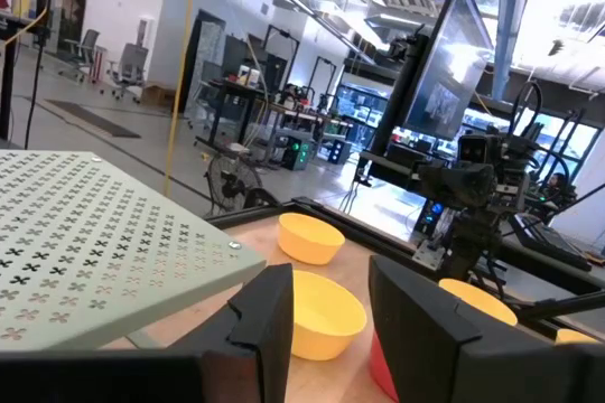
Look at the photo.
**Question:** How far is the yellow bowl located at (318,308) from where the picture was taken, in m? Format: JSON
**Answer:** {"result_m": 0.44}

